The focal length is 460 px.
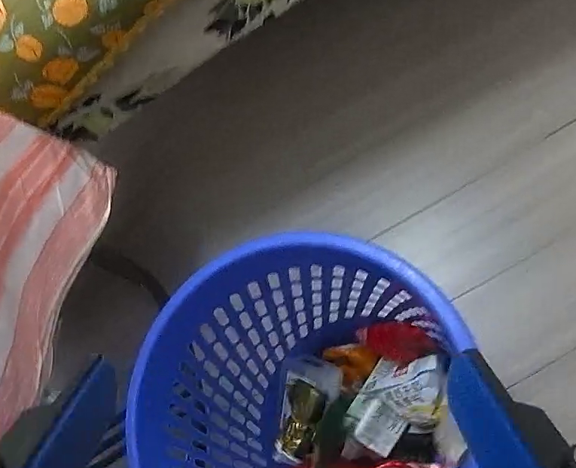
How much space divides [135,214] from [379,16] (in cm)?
52.7

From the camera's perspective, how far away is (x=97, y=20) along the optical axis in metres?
0.396

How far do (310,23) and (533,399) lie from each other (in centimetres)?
66.6

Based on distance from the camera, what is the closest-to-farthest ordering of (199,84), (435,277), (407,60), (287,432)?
(287,432) → (435,277) → (407,60) → (199,84)

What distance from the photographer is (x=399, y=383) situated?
1.255 ft

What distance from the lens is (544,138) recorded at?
0.504 m

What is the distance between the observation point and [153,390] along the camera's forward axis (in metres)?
0.335

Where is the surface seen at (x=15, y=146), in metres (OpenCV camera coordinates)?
(-0.285, -0.093, 0.419)

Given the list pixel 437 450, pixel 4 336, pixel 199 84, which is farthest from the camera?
pixel 199 84

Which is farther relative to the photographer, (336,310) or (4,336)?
(336,310)

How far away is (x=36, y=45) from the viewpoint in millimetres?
402

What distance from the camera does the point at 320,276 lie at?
362 millimetres

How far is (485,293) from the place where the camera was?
48.1cm

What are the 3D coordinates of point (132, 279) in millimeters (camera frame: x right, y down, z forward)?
(-245, 71, 698)

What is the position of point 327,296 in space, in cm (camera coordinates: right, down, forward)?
(3.5, 5.5, 40.3)

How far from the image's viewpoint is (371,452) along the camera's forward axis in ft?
1.373

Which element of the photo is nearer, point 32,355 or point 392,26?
point 32,355

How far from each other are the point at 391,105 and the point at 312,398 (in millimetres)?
405

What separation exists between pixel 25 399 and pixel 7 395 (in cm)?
2.4

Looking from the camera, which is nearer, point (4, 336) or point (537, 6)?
point (4, 336)

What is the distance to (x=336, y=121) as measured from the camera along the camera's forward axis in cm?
64.8

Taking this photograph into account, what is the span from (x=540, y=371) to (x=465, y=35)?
0.470 metres

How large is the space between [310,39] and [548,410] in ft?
2.127
